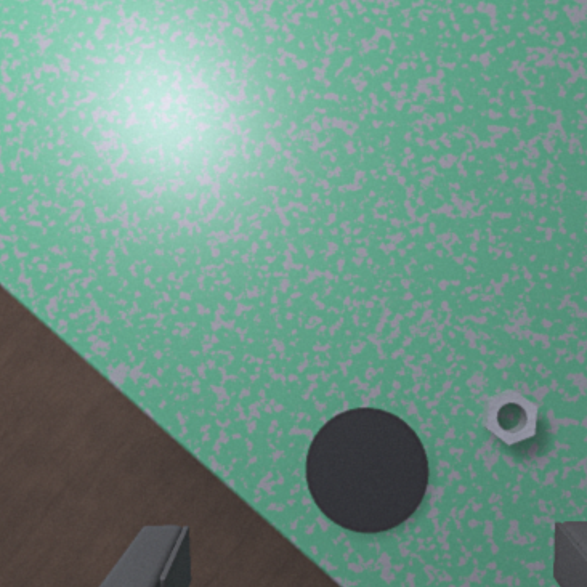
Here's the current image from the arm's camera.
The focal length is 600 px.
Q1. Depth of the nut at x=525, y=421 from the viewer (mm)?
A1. about 409 mm

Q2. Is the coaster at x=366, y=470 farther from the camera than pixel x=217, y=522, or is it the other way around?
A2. pixel x=217, y=522

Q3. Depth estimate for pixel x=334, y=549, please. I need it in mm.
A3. about 426 mm

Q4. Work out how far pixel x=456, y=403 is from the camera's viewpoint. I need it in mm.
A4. about 427 mm

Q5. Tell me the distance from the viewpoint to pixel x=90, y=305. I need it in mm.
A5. about 465 mm

